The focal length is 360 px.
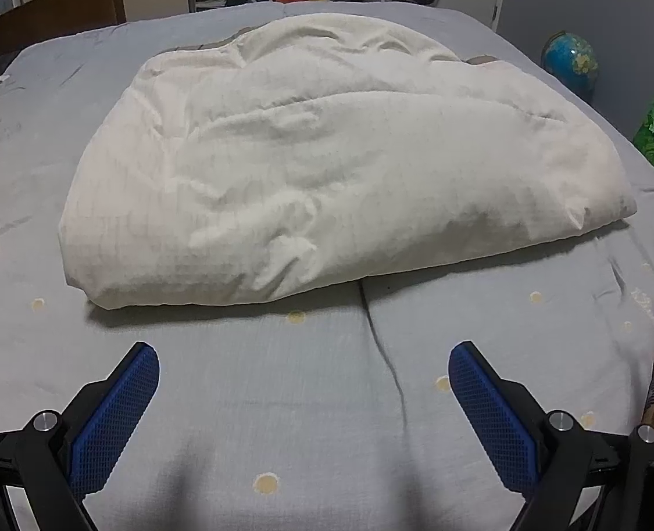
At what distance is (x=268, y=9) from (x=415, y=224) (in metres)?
0.947

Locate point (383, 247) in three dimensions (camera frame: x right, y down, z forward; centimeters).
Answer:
(3.7, -1.1, 23.2)

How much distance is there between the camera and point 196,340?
0.222m

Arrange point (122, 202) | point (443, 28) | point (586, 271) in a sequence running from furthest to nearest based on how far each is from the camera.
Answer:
point (443, 28), point (586, 271), point (122, 202)

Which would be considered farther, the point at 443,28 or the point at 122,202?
the point at 443,28

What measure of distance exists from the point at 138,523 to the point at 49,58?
3.824ft

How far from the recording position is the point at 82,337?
210 mm

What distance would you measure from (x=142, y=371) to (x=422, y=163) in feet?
0.698

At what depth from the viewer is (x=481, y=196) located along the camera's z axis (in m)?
0.240

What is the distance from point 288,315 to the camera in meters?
0.241

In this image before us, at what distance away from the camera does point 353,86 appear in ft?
0.805

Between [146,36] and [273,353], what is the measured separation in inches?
36.17

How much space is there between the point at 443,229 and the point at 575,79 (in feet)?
5.329

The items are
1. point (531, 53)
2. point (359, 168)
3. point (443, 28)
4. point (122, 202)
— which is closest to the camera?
point (122, 202)

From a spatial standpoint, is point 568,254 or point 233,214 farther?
point 568,254

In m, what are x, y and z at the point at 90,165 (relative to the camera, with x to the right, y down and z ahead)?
(-0.164, -0.068, 0.203)

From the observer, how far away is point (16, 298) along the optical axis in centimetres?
22.1

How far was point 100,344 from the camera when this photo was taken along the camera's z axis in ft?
0.686

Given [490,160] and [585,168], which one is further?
[585,168]

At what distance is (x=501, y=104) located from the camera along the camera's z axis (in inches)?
10.89

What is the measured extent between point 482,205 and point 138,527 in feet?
0.990

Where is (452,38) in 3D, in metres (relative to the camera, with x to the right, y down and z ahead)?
(0.329, -0.567, 0.731)

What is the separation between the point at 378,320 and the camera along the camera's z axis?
0.800 ft
